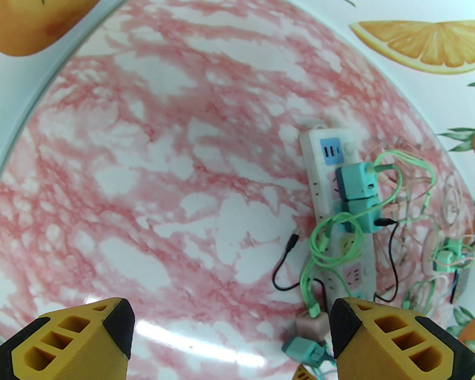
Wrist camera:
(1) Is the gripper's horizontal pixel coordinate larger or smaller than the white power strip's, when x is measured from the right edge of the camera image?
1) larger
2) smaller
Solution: 1)
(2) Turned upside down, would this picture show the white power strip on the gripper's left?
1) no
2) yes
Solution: 2)
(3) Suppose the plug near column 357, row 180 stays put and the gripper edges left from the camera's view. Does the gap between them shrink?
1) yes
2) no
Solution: 2)
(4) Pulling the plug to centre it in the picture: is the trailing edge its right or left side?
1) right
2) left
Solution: 1)
